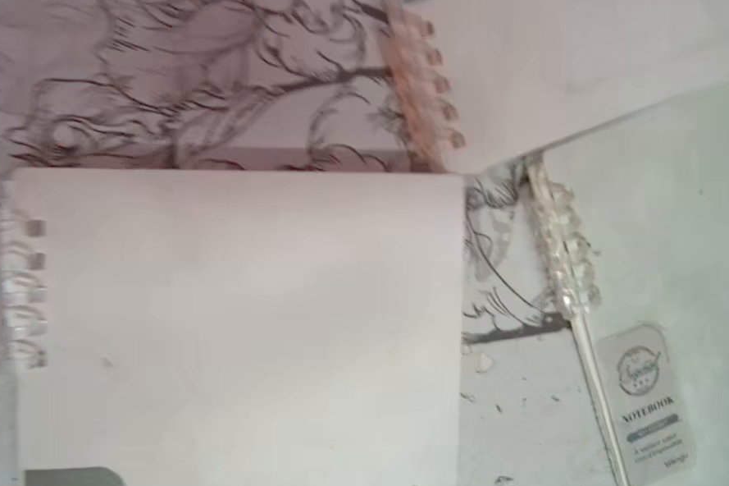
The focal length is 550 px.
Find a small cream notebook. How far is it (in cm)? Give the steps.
Position in the image: (233, 315)
Endpoints: (19, 443), (457, 448)
Apparent span = sqrt((457 - 19)**2 + (448 - 443)**2) = 438 px
True span ~ 15.2 cm
Distance from the camera = focal length * true span / apparent span = 550 * 15.2 / 438 = 19.1 cm
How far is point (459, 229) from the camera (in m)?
0.202
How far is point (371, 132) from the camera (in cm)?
19.9
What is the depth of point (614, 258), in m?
0.212
